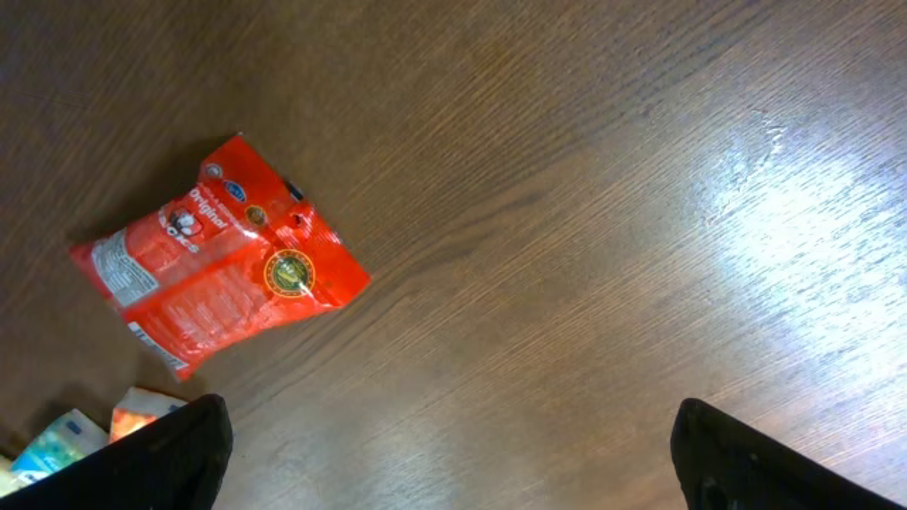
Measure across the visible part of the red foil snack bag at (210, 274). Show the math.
Physical span ≈ 13.7 cm
Opposite edges: (133, 329), (312, 204)
Span in the image = √((312 - 133)² + (329 - 204)²) = 218 px
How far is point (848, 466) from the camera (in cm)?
31.4
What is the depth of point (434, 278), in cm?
28.7
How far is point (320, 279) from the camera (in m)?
0.27
